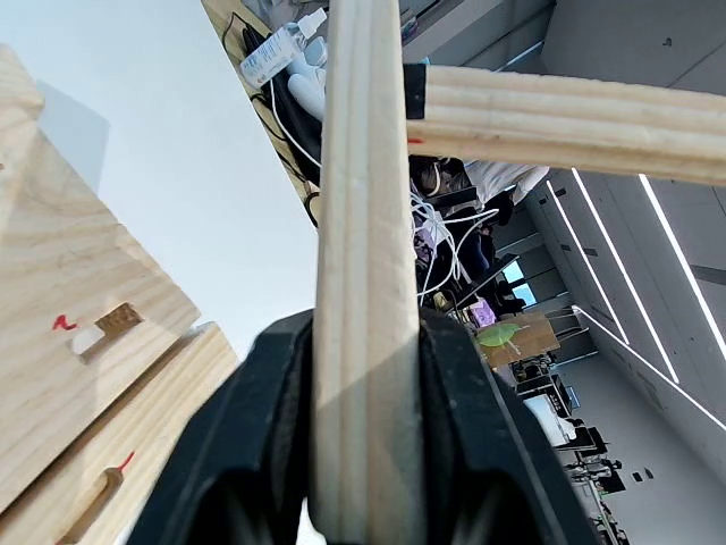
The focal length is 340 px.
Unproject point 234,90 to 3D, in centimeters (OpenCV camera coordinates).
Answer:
(-16.2, -25.7, 43.7)

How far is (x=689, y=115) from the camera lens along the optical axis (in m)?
0.121

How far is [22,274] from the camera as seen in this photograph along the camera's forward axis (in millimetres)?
140

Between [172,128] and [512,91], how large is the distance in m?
0.292

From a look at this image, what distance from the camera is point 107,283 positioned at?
0.169 m

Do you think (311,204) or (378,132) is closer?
(378,132)

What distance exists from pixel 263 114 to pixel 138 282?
412mm

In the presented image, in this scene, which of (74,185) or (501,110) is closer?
(501,110)

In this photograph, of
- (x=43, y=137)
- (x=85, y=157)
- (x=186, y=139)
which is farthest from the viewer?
(x=186, y=139)

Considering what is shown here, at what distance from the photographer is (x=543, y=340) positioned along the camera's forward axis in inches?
45.73

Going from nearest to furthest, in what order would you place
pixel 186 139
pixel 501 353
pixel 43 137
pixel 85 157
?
pixel 43 137, pixel 85 157, pixel 186 139, pixel 501 353

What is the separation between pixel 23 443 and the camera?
0.389ft

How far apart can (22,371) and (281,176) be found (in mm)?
374

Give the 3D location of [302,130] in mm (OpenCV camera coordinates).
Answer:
(-96, -261, 551)

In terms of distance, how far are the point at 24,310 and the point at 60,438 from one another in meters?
0.052

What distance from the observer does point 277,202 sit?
409 mm

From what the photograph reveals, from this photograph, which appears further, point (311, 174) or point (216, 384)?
point (311, 174)

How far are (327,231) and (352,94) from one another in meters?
0.046

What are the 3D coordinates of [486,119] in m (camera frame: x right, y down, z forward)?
(0.043, -0.061, 0.121)

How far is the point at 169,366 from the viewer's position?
179 millimetres

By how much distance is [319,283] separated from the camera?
79 mm

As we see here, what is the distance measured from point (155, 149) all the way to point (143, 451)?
0.230 meters

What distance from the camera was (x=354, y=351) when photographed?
0.071 meters
